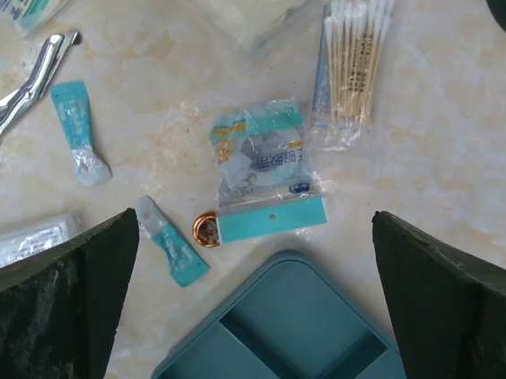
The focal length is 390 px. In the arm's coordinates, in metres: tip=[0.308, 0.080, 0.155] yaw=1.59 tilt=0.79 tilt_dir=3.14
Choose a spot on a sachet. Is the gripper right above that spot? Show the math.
Sachet: at (266, 167)
Where the gripper would land: (253, 180)
Error right in the image: about 0.009 m
Error up in the image: about 0.009 m
Image right, in the arm's axes = (cos(yaw), sin(yaw)) = (cos(1.59), sin(1.59)) = (-0.019, 1.000)
Image up, in the arm's axes = (-sin(yaw), cos(yaw)) = (-1.000, -0.019)
Move = error right * image right + error up * image up = 0.009 * (-0.019, 1.000) + 0.009 * (-1.000, -0.019) = (-0.009, 0.009) m
Target = tip + move = (0.308, 0.080) + (-0.009, 0.009) = (0.299, 0.089) m
Length of the move = sqrt((-0.009)^2 + 0.009^2) = 0.013 m
Lined up (within 0.02 m)? 0.013 < 0.02, so yes
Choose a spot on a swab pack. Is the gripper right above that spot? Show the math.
Swab pack: at (351, 59)
Where the gripper would land: (253, 180)
Error right in the image: about 0.069 m
Error up in the image: about 0.085 m
Image right, in the arm's axes = (cos(yaw), sin(yaw)) = (cos(1.59), sin(1.59)) = (-0.019, 1.000)
Image up, in the arm's axes = (-sin(yaw), cos(yaw)) = (-1.000, -0.019)
Move = error right * image right + error up * image up = 0.069 * (-0.019, 1.000) + 0.085 * (-1.000, -0.019) = (-0.086, 0.067) m
Target = tip + move = (0.308, 0.080) + (-0.086, 0.067) = (0.222, 0.147) m
Length of the move = sqrt((-0.086)^2 + 0.067^2) = 0.109 m
Lined up (within 0.02 m)? 0.109 >= 0.02, so no
